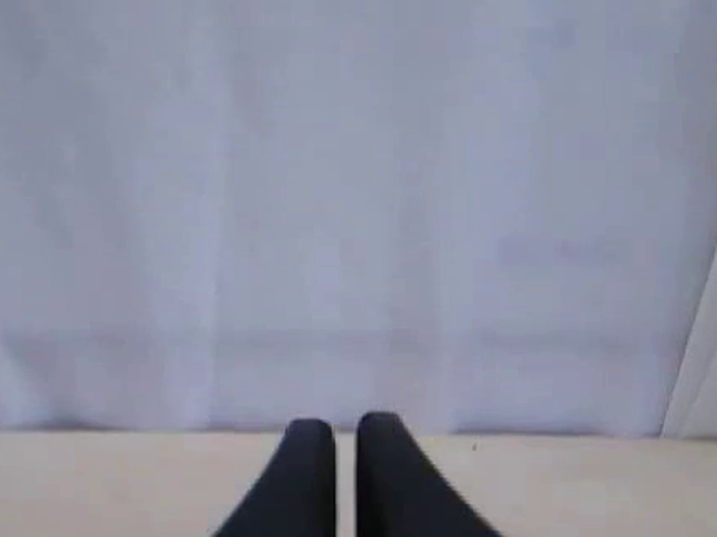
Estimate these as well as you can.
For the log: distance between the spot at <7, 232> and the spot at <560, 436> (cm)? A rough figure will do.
60 cm
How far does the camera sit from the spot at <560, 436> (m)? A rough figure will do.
0.88 m
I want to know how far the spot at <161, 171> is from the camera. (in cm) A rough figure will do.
75 cm
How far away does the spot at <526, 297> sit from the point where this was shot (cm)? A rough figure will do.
82 cm
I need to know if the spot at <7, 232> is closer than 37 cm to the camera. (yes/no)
no
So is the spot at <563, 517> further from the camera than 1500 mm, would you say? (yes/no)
no
